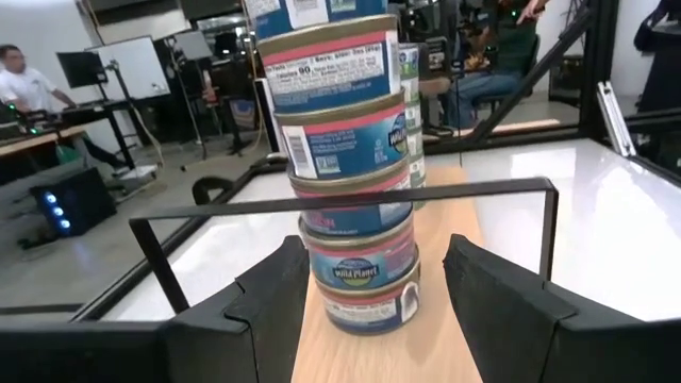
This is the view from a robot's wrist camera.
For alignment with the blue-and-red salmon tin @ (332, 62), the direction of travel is left.
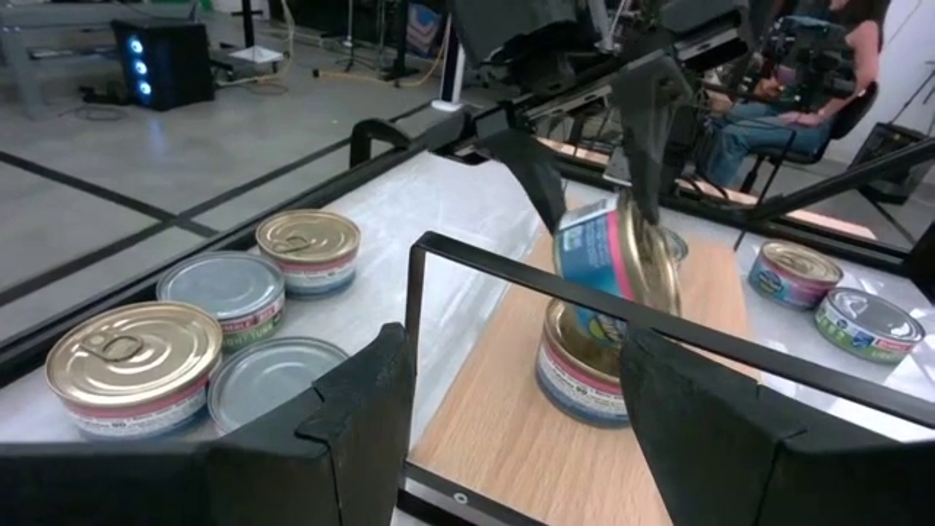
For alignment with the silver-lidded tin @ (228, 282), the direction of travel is left.
